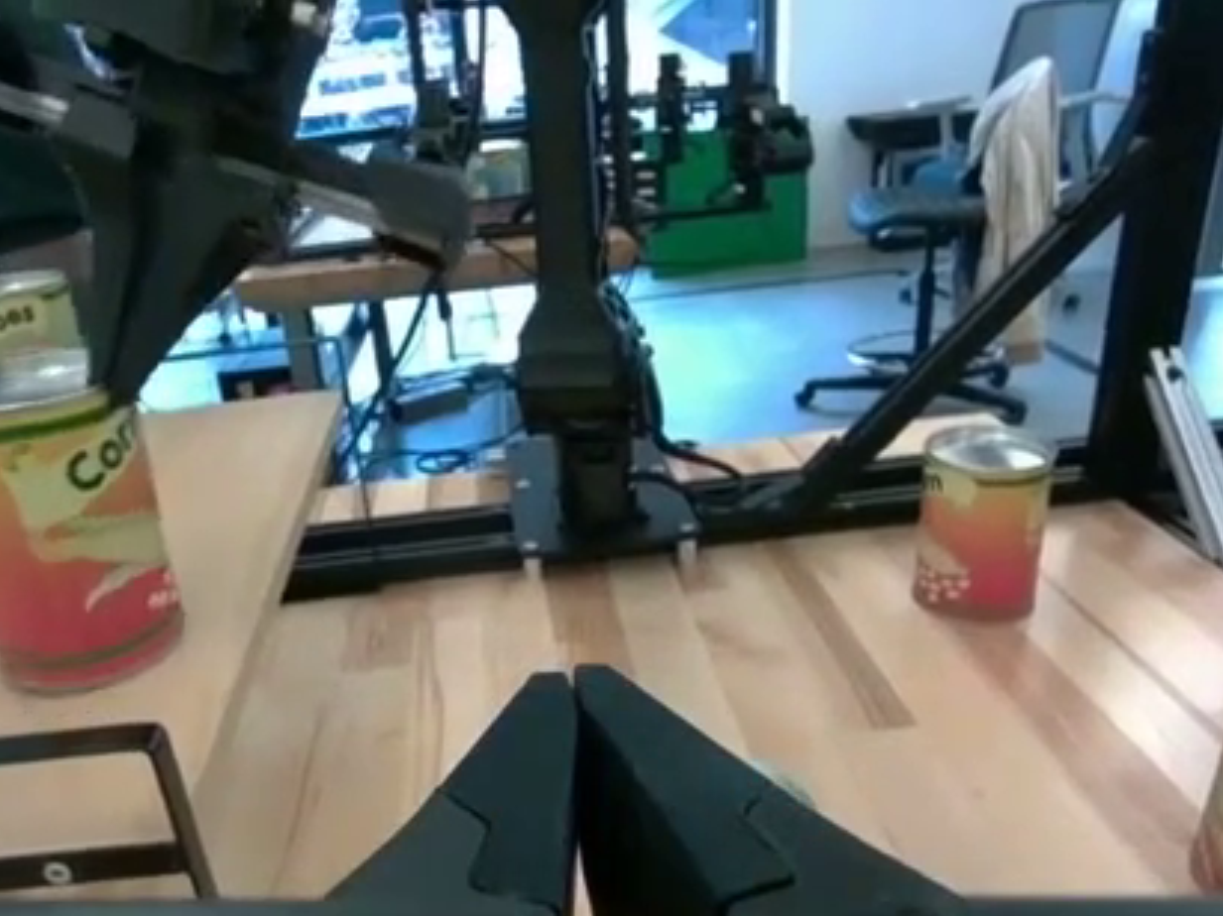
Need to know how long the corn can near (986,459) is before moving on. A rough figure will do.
Roughly 11 cm.

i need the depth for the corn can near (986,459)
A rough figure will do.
Roughly 53 cm.

